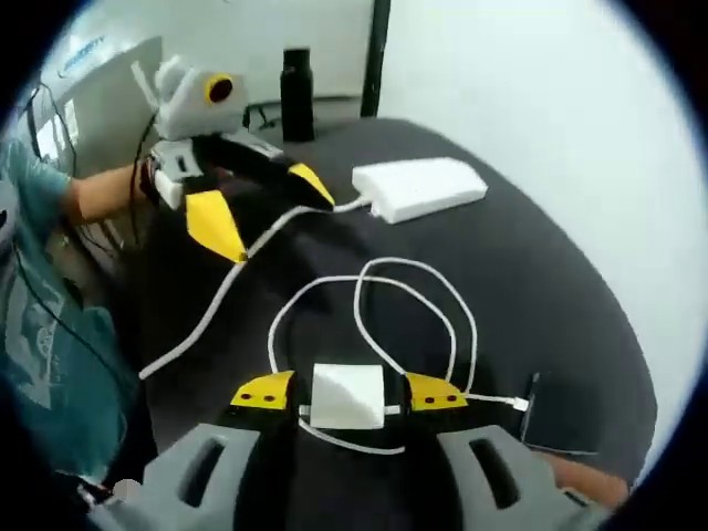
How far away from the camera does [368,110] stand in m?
0.80

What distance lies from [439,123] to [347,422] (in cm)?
72.7

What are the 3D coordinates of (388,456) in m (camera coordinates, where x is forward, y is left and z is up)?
(0.124, -0.026, -0.135)

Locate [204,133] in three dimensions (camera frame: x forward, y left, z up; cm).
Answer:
(14.5, 12.5, 11.2)

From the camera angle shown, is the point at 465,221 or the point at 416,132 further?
the point at 416,132

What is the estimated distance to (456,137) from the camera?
0.54 m

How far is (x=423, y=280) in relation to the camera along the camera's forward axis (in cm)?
22.7

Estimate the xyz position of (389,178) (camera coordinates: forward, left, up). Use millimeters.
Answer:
(287, -49, 113)

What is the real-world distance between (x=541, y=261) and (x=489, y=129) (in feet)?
1.22

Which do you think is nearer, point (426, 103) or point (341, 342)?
point (341, 342)

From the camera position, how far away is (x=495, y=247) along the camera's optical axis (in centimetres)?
27.1

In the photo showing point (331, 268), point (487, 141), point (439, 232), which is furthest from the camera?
point (487, 141)

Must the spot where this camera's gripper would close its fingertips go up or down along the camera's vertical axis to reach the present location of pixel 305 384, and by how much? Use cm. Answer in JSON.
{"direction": "down", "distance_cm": 3.3}

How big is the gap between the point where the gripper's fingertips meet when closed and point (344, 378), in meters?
0.02

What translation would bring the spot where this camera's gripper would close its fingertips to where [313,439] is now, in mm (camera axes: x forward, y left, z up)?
(2, 38, -67)

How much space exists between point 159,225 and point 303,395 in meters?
0.31

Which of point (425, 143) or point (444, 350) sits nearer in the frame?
point (444, 350)

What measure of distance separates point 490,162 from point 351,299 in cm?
52.3

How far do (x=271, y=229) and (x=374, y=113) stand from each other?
2.753ft

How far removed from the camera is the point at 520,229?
30.8cm

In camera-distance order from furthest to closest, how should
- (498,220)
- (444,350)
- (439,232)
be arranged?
(498,220) → (439,232) → (444,350)

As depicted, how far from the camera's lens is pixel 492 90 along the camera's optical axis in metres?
0.36

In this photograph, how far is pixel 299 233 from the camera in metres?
0.26

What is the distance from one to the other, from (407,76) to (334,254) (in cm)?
72.8

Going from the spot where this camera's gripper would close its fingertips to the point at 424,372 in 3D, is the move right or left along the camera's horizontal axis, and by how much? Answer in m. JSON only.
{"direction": "right", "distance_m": 0.046}

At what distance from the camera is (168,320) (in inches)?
6.73

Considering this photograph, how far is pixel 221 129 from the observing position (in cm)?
15.8
